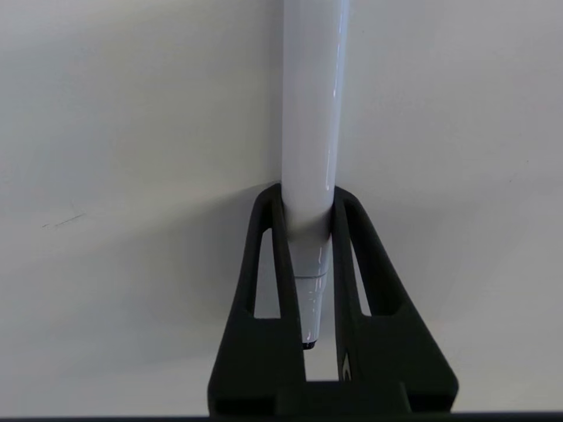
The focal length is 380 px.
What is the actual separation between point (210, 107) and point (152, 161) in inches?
1.04

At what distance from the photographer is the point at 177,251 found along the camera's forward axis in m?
0.14

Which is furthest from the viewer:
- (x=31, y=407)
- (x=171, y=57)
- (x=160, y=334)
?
(x=31, y=407)

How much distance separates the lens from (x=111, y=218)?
0.433 ft

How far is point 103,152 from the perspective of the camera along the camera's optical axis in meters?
0.12

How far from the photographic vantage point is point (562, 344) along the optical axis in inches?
6.31

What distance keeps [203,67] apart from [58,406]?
0.17 meters

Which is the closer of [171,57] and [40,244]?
[171,57]

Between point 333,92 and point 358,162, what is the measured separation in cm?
3.0

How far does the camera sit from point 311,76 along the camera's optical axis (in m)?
0.10

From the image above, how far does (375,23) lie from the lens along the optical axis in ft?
0.34

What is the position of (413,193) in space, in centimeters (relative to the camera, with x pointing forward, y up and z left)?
(12.8, 0.6, -4.5)

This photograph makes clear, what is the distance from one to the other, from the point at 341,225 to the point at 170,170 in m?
0.06

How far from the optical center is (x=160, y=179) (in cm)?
12.6

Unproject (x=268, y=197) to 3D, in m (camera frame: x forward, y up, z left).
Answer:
(0.114, 0.004, 0.004)

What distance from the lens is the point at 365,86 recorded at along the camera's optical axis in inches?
4.43

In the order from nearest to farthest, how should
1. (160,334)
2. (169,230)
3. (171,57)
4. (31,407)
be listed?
1. (171,57)
2. (169,230)
3. (160,334)
4. (31,407)

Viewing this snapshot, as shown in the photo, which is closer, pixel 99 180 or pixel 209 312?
pixel 99 180

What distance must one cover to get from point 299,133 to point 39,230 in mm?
101

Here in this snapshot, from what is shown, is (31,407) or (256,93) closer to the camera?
(256,93)

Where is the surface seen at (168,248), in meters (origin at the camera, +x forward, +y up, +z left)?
(0.138, -0.014, 0.041)

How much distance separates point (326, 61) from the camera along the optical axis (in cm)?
9.6

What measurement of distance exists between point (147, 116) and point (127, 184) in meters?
0.03
